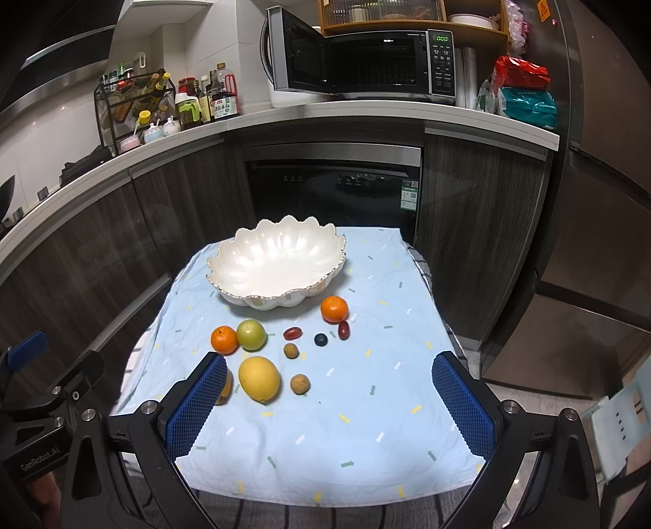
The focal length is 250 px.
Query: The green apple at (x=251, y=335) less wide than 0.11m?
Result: Yes.
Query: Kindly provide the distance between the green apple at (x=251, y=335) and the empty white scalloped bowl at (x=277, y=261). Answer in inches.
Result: Best guess: 9.3in.
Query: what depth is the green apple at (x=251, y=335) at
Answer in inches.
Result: The camera is 14.3in from the green apple at (x=251, y=335).
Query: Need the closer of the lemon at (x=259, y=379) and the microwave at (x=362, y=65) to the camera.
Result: That would be the lemon.
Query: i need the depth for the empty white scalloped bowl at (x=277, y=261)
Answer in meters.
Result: It's about 0.561m away.
